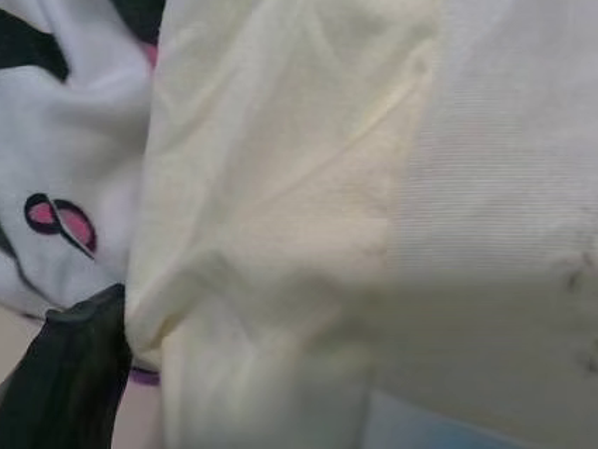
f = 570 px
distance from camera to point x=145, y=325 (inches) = 3.6
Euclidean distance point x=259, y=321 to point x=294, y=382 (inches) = 0.4
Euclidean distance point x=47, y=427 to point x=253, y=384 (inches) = 1.1
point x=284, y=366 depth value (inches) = 3.0
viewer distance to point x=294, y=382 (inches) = 2.9
